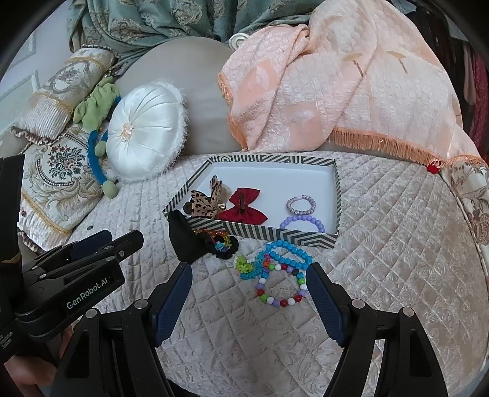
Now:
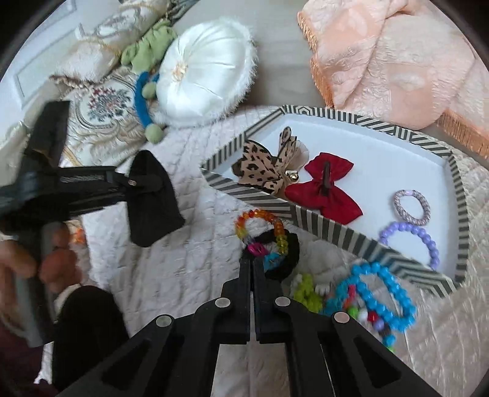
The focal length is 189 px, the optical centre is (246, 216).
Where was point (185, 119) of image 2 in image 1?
[135, 175]
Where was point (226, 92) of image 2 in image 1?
[166, 150]
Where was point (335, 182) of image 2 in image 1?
[248, 204]
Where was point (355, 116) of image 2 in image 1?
[260, 156]
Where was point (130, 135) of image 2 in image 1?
[90, 192]
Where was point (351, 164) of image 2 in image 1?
[258, 191]
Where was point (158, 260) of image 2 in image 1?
[149, 275]
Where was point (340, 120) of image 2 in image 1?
[251, 161]
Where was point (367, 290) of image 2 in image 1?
[277, 254]
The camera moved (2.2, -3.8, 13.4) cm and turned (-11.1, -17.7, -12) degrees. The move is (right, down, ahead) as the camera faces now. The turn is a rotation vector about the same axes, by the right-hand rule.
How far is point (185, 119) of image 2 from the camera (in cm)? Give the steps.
Match in image 1: (135, 175)
Lens distortion: too large to triangulate
Depth ≈ 46.9 cm
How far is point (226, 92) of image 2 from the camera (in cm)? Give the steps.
Match in image 1: (166, 150)
Lens distortion: too large to triangulate
Depth ≈ 38.6 cm
